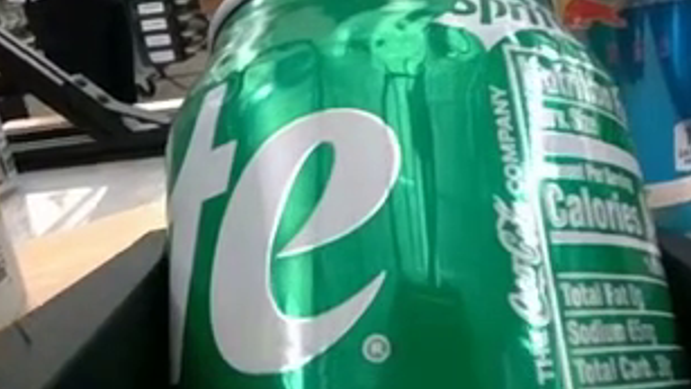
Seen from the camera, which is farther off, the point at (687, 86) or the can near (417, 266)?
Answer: the point at (687, 86)
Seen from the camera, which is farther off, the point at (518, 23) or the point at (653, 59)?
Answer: the point at (653, 59)
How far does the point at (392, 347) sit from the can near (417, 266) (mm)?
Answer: 8 millimeters
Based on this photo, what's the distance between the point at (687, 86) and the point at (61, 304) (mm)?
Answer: 161 millimeters
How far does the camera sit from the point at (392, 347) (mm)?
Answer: 71 millimeters
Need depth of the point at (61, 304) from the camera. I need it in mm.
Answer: 80 millimeters
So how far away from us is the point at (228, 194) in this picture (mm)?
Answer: 83 millimeters
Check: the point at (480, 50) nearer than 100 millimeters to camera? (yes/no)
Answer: yes
